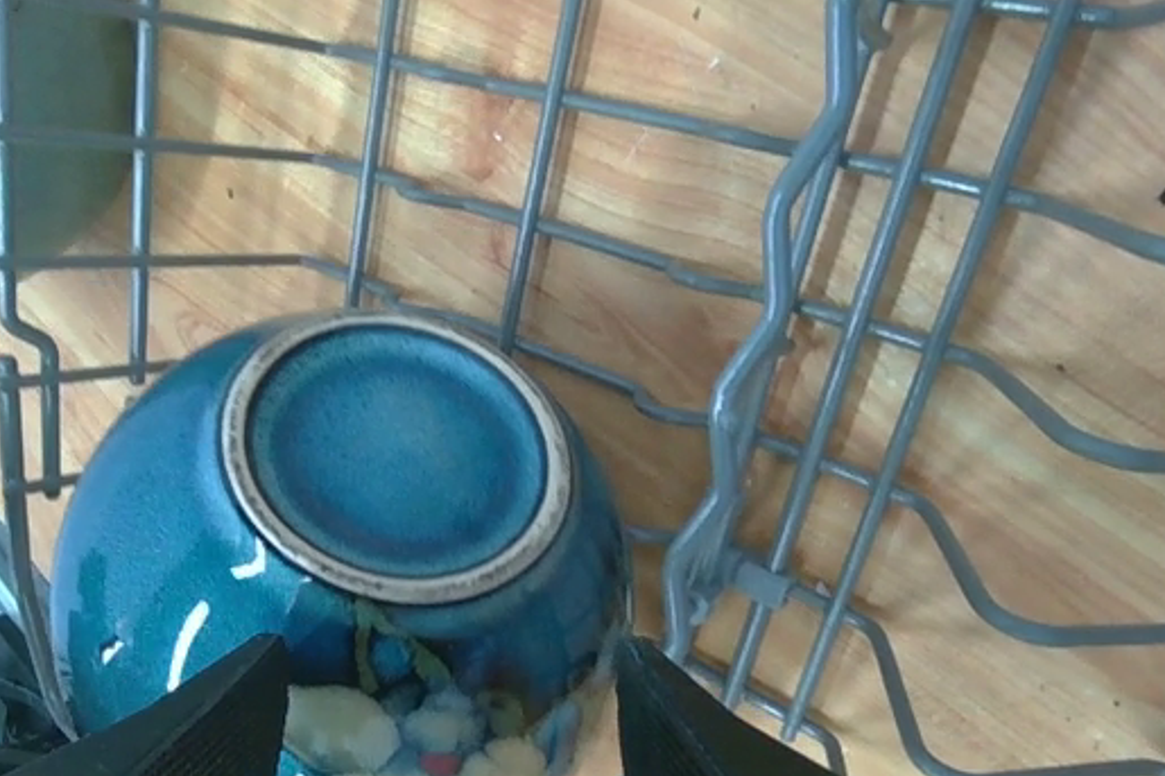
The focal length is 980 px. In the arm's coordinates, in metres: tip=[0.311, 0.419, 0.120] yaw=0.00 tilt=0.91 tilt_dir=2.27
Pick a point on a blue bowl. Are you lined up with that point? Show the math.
Blue bowl: pixel (340, 498)
Where the gripper would land if lowered vertically: (484, 642)
Offset right in the image: about -0.022 m
Offset up in the image: about 0.022 m
Image right, in the arm's axes = (cos(yaw), sin(yaw)) = (cos(0.00), sin(0.00)) = (1.000, 0.000)
Image up, in the arm's axes = (-sin(yaw), cos(yaw)) = (0.000, 1.000)
Move = offset right * image right + offset up * image up = -0.022 * (1.000, 0.000) + 0.022 * (0.000, 1.000) = (-0.022, 0.022) m
New position = tip + move = (0.311, 0.419) + (-0.022, 0.022) = (0.289, 0.441) m
Length of the move = sqrt((-0.022)^2 + 0.022^2) = 0.031 m
Lined up (within 0.02 m)? 0.031 >= 0.02, so no
